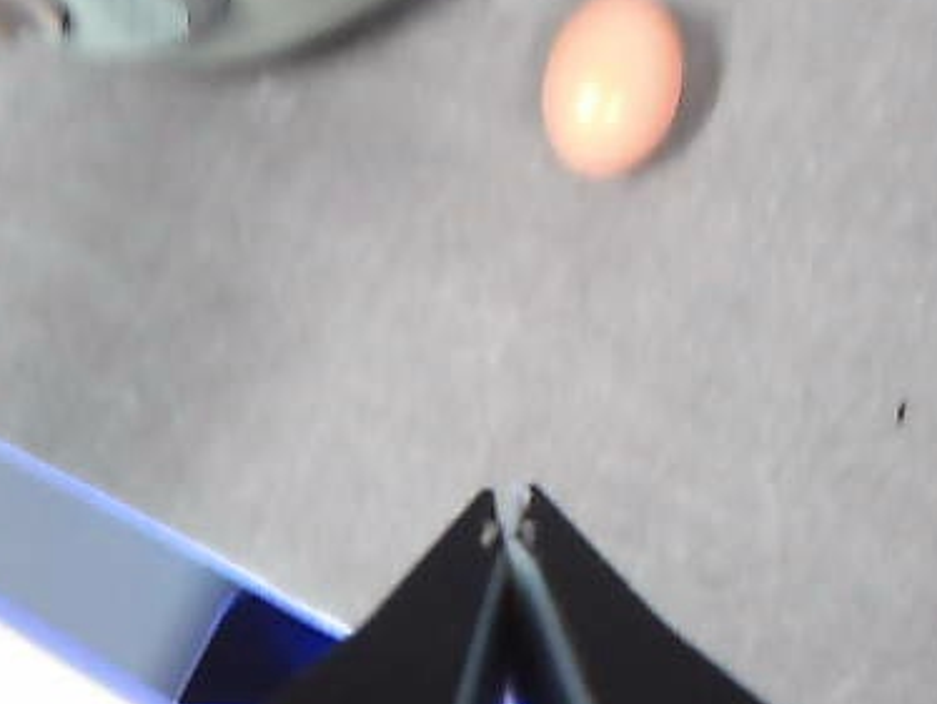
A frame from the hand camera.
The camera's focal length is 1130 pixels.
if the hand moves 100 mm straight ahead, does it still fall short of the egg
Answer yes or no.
Yes.
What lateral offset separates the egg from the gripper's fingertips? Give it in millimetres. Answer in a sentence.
The lateral offset of the egg from the gripper fingertips is 33 mm to the right.
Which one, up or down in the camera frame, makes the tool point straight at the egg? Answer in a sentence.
Per the wrist feed, pointing the jaws at the egg needs a move up.
